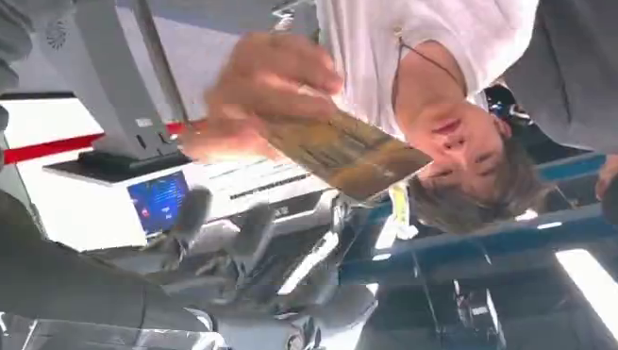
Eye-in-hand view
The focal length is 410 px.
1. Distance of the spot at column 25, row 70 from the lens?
2479 millimetres.
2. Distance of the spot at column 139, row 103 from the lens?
1350 millimetres.
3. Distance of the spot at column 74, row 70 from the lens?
1299 millimetres.
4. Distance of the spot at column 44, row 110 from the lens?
2782 millimetres.
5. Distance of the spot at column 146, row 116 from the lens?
1360 millimetres.
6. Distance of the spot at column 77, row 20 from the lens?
1255 millimetres.
